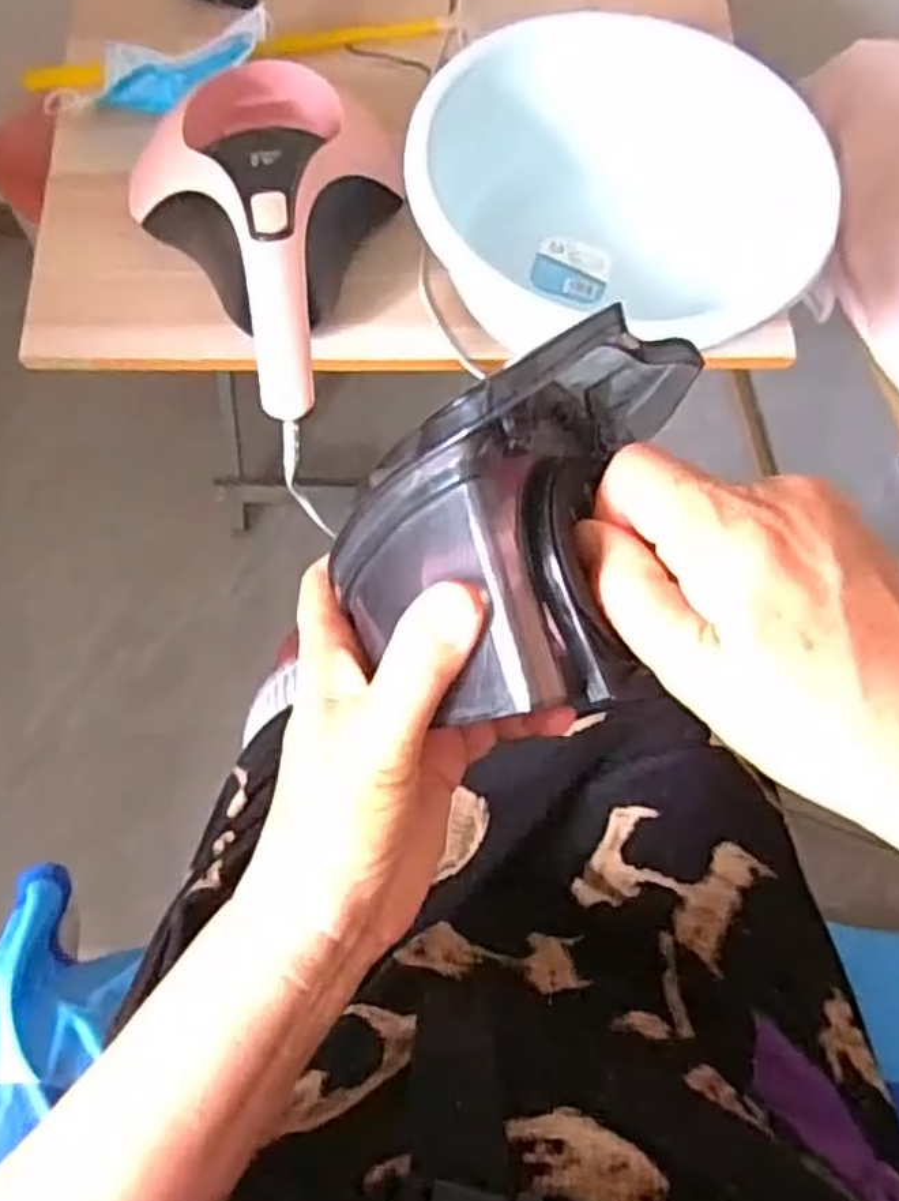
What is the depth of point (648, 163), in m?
0.579
